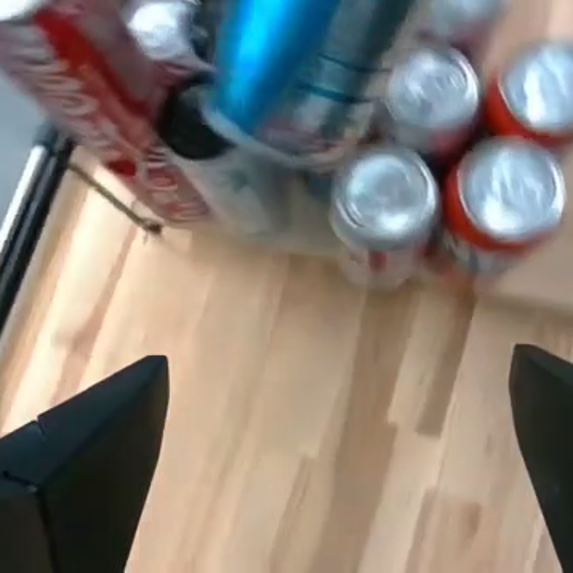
What planar move lines the claw up with the red can seen at (546, 93), no forward motion? (Unit: cm) Answer in JSON. Positive means right and up. -> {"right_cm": 14.1, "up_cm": 6.0}
What is the distance that the fingertips are from the blue can seen at (308, 47)? (Unit: cm) Answer in JSON. -> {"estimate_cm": 11.8}
What forward distance along the approach axis separates the fingertips from the red can seen at (546, 93)? (Unit: cm) Answer in JSON. -> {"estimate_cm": 20.7}
